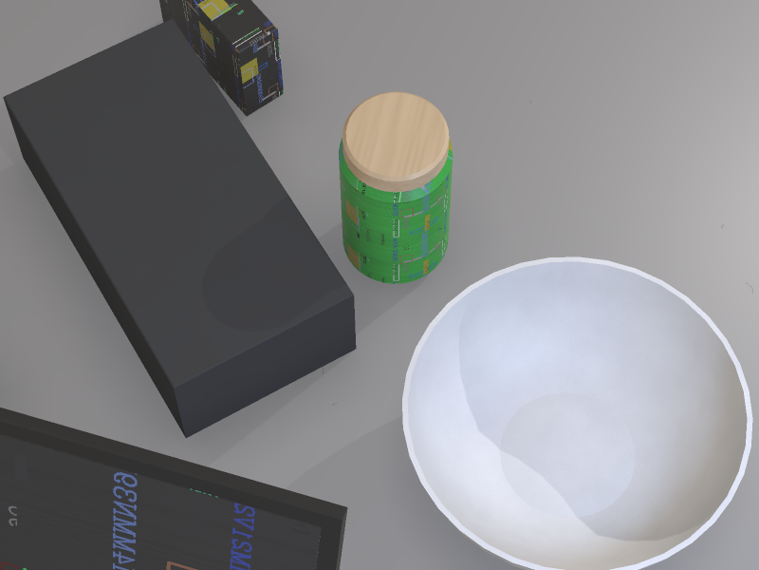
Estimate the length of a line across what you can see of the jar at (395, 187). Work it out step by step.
Actual span ~ 6.1 cm
Edges: (341, 187), (451, 187)
Span in the image = 451 - 341 = 110 px
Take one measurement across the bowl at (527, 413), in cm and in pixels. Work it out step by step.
Actual span ~ 18.6 cm
Edges: (402, 413), (751, 413)
Span in the image = 751 - 402 = 349 px
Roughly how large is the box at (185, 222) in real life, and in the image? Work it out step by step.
Actual span ~ 22.8 cm
Edges: (90, 57), (281, 387)
Span in the image = sqrt((281 - 90)**2 + (387 - 57)**2) = 381 px
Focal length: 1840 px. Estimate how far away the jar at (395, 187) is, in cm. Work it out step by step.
Distance = focal length * actual span / span in the image = 1840 * 6.1 / 110 = 102.0 cm
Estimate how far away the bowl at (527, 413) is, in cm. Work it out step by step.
Distance = focal length * actual span / span in the image = 1840 * 18.6 / 349 = 98.1 cm
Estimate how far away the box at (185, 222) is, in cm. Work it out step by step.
Distance = focal length * actual span / span in the image = 1840 * 22.8 / 381 = 110.1 cm
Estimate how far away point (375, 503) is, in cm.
102.8
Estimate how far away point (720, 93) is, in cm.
115.7
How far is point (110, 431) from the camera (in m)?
1.05
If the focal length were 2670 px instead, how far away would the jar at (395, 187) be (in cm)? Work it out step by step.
Distance = focal length * actual span / span in the image = 2670 * 6.1 / 110 = 148.1 cm
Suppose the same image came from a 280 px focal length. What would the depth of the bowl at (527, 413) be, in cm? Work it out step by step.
Distance = focal length * actual span / span in the image = 280 * 18.6 / 349 = 14.9 cm
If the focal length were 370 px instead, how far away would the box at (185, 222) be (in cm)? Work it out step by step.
Distance = focal length * actual span / span in the image = 370 * 22.8 / 381 = 22.1 cm
